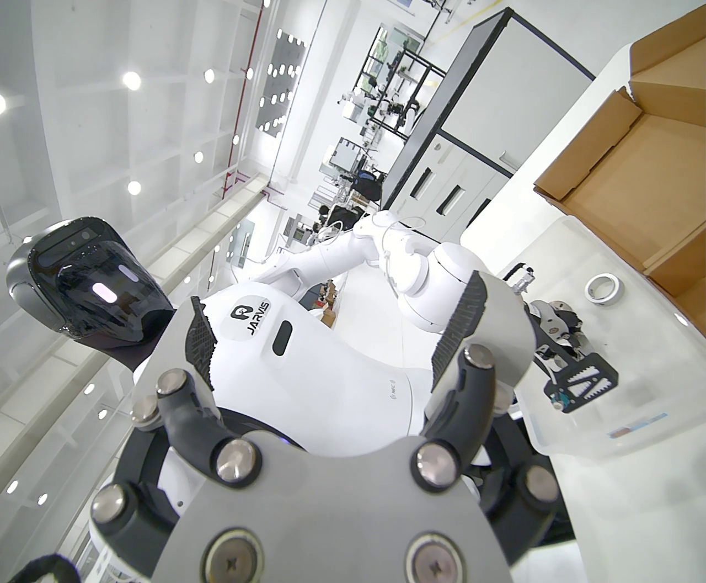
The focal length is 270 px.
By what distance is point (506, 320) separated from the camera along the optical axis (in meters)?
0.08

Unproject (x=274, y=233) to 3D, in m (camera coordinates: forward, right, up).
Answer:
(6.055, -1.505, 1.122)

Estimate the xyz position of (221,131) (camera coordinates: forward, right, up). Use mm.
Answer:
(5163, -2341, 3007)

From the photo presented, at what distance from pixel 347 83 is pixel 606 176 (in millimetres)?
5428

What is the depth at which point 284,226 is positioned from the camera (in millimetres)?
6042

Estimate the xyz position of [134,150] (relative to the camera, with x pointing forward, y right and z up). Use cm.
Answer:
(373.6, -297.1, 192.9)

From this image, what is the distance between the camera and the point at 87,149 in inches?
123.82

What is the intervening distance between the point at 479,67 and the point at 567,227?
0.61 metres

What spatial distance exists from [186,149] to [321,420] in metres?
5.53

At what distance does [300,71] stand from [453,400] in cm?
638.3

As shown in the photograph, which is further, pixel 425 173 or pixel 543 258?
pixel 425 173

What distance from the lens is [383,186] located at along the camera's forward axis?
1.24 m

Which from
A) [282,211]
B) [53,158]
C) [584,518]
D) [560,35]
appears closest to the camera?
[584,518]

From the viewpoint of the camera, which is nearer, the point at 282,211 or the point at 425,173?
the point at 425,173

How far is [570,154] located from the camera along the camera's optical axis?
0.48 meters

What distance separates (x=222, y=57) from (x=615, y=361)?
20.313 feet

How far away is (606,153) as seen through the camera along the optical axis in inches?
17.98

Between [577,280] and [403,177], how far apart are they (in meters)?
0.69

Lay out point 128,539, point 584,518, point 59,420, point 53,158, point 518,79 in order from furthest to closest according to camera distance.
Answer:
1. point 59,420
2. point 53,158
3. point 518,79
4. point 584,518
5. point 128,539

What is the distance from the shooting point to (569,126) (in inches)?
23.07

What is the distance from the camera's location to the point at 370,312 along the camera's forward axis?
13.246 feet

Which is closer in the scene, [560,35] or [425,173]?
[425,173]

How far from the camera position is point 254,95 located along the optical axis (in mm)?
5203
